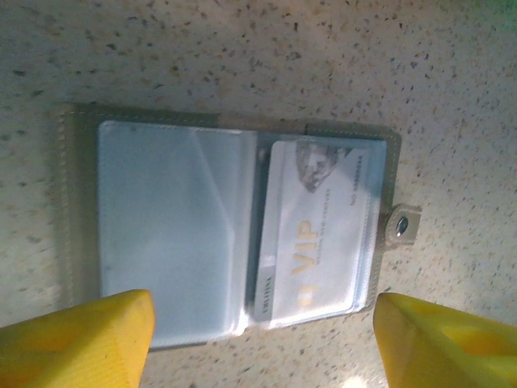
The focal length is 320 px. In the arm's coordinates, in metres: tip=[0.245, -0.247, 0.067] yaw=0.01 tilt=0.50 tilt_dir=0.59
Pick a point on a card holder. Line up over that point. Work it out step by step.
Card holder: at (162, 190)
Where the gripper would land: (215, 249)
Gap right in the picture ≈ -0.021 m
Gap up in the picture ≈ 0.028 m
Picture right, in the arm's axes = (cos(yaw), sin(yaw)) = (cos(0.01), sin(0.01)) = (1.000, 0.010)
Picture up, in the arm's axes = (-sin(yaw), cos(yaw)) = (-0.010, 1.000)
Move = gap right × picture right + gap up × picture up = -0.021 × (1.000, 0.010) + 0.028 × (-0.010, 1.000) = (-0.021, 0.028) m
Target = tip + move = (0.245, -0.247) + (-0.021, 0.028) = (0.224, -0.219) m
Length of the move = √((-0.021)² + 0.028²) = 0.035 m
Lined up to begin with (within 0.02 m)? 0.035 ≥ 0.02, so no
